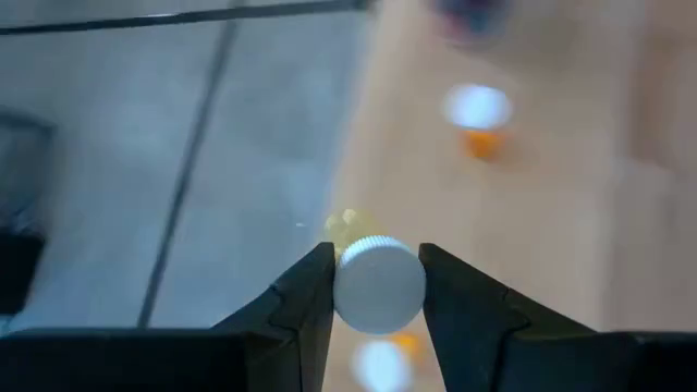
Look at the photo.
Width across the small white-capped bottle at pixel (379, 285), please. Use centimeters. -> 2.4 centimeters
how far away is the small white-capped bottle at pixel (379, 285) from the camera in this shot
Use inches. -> 3.6 inches
